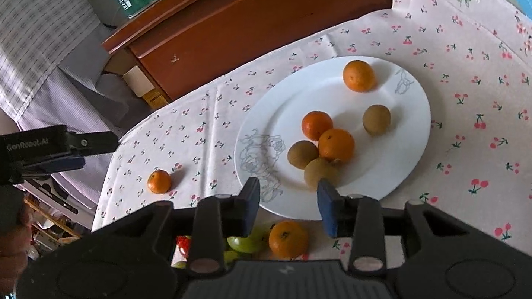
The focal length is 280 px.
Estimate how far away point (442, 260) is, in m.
0.052
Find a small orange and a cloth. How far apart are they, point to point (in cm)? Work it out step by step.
Small orange: pixel (317, 121), depth ≈ 26.0 cm
Cloth: pixel (503, 163), depth ≈ 17.3 cm
Gap across the image ≈ 15.2 cm
Depth gap = 26.0 - 17.3 = 8.7 cm
Straight-line distance = √(gap across the image² + depth gap²) = √(15.2² + 8.7²) = 17.5 cm
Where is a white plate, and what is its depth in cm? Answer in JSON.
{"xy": [383, 160], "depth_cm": 22.6}
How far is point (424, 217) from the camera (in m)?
0.077
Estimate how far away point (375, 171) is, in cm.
22.3
